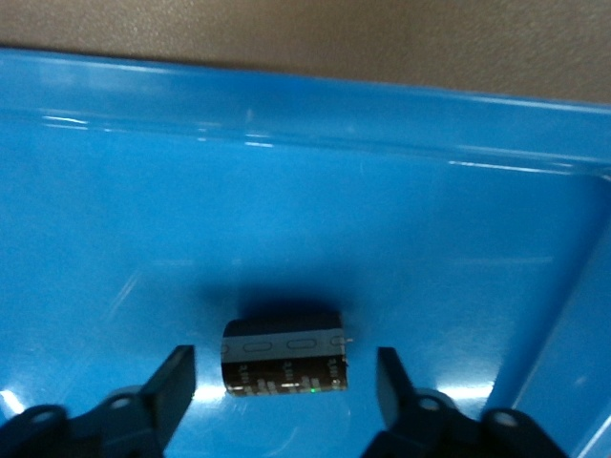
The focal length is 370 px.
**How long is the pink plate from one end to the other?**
There isn't a pink plate in this view.

**Find the blue tray. Give the pixel, then the depth in millimeters.**
x=287, y=191, 131 mm

**Point to the capacitor, then give the depth in millimeters.**
x=285, y=359, 134 mm

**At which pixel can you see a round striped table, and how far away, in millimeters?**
I don't see the round striped table anywhere in the frame.

